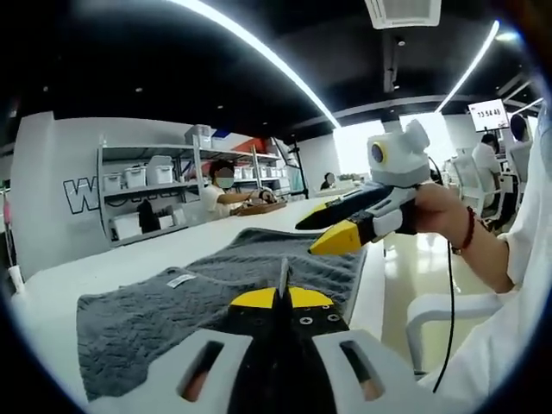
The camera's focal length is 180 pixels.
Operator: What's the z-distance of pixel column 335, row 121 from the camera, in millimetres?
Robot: Around 4476 millimetres
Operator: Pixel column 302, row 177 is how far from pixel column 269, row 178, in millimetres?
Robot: Around 2159 millimetres
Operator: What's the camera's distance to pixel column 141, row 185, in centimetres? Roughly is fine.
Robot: Around 174 centimetres
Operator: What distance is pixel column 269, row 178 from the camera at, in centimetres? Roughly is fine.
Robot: Around 428 centimetres
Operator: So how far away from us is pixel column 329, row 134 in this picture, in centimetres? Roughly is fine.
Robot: Around 535 centimetres
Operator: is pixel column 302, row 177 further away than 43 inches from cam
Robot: Yes
